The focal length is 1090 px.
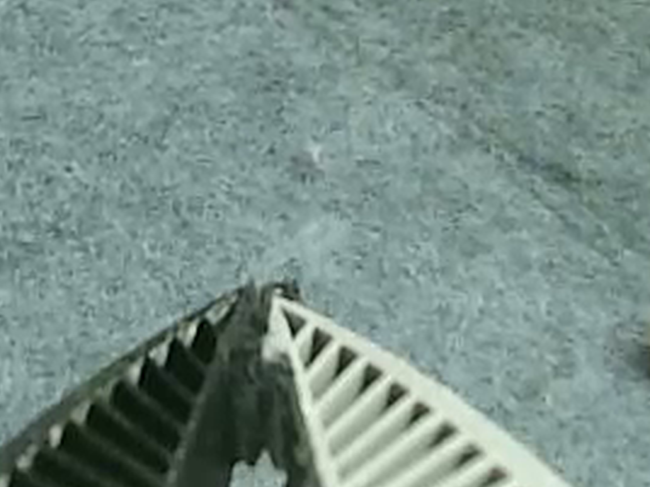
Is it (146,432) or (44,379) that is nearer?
(146,432)

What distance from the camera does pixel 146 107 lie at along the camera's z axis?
0.256 metres

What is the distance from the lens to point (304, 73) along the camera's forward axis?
0.262 meters

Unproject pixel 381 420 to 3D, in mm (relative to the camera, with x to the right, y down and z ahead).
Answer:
(6, 17, 111)

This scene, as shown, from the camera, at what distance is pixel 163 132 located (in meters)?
0.254

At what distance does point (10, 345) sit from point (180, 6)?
9.4 centimetres

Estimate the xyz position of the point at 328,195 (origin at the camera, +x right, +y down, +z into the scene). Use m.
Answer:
(0.001, -0.011, 0.248)

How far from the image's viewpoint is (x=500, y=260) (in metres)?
0.243

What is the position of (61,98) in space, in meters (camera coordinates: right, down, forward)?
(-0.063, -0.034, 0.257)

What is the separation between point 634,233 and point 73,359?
125mm

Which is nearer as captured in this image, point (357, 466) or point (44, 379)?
point (357, 466)

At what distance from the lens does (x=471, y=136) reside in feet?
0.841

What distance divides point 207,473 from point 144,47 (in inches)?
6.59

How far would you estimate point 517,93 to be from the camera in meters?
0.262

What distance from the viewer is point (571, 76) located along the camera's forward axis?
265 millimetres

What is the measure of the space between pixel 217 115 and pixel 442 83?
55 millimetres

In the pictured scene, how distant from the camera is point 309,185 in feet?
0.817

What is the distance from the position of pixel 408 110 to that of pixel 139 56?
0.218 ft

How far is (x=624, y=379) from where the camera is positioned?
0.233 m

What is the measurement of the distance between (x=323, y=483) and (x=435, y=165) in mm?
157
